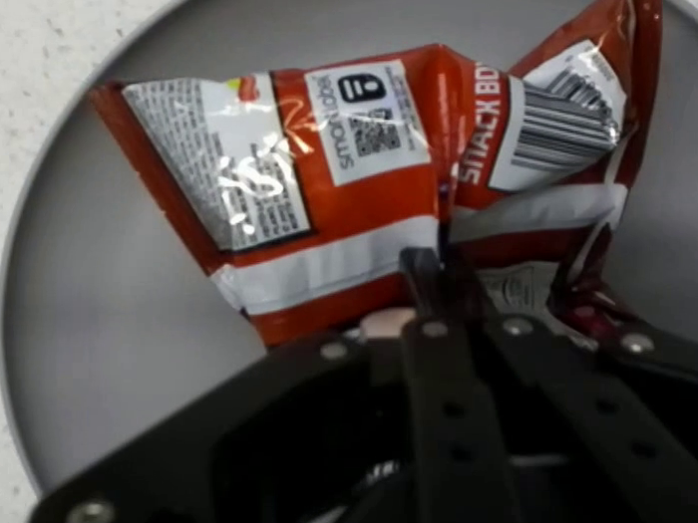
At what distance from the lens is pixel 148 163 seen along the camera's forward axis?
15.7 centimetres

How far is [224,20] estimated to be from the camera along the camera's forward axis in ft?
0.697

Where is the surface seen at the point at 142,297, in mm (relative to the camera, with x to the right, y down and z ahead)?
(-68, 12, 238)

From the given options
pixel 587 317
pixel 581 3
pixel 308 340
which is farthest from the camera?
pixel 581 3

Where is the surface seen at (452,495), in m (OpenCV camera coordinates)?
(0.011, 0.026, 0.083)

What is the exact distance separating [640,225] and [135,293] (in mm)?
165

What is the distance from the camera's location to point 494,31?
0.722ft

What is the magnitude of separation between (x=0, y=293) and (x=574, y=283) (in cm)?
17.3

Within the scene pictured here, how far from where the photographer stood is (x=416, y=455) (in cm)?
9.2

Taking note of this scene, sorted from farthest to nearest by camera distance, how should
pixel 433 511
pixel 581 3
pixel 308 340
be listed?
pixel 581 3
pixel 308 340
pixel 433 511

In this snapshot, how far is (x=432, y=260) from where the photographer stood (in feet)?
0.521

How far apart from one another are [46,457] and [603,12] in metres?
0.219

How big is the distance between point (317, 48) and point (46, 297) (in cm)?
11.9

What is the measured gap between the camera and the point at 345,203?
0.157m

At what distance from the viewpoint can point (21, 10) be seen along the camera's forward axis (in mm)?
215

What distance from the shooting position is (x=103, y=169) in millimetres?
225

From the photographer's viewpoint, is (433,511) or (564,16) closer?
(433,511)

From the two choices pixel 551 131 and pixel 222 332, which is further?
pixel 222 332

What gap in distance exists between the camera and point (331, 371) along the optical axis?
0.382ft

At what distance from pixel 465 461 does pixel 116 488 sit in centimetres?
4.3

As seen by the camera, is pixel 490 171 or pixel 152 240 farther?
pixel 152 240

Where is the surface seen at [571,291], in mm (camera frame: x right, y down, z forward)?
(56, 7, 189)

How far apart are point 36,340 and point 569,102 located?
0.181 m
